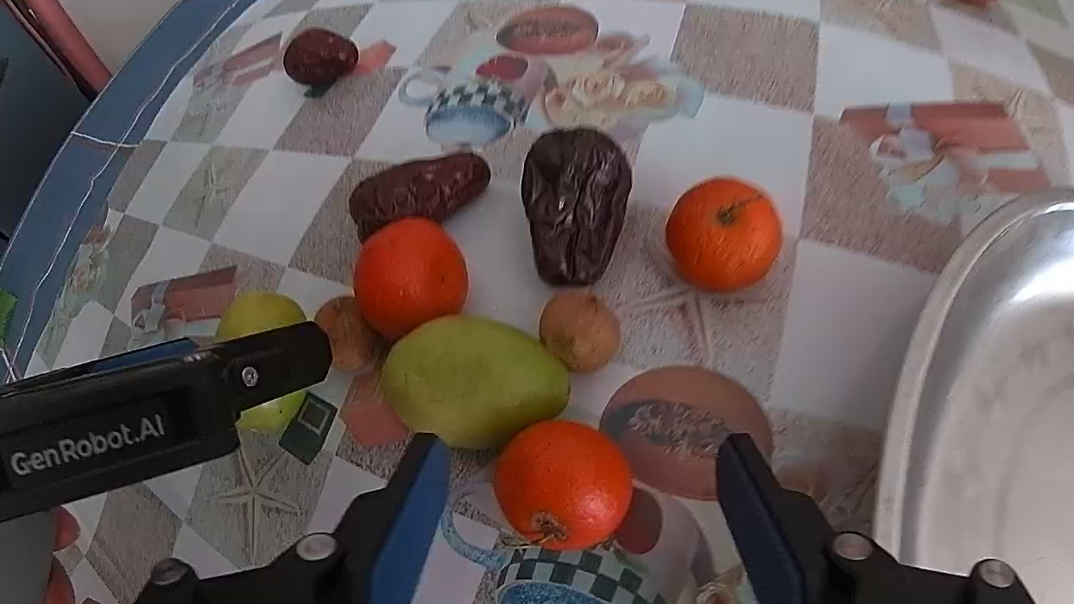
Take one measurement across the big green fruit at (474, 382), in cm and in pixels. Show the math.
Actual size: about 4.9 cm
Endpoints: (391, 350), (556, 415)
Apparent size = sqrt((556 - 391)^2 + (415 - 350)^2) = 177 px
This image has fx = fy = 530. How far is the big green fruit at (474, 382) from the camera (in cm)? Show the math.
Distance from the camera = focal length * actual size / apparent size = 530 * 4.9 / 177 = 14.7 cm
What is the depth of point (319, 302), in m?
0.196
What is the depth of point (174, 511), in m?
0.167
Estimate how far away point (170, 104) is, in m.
0.303
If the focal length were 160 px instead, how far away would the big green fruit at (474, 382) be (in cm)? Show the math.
Distance from the camera = focal length * actual size / apparent size = 160 * 4.9 / 177 = 4.4 cm
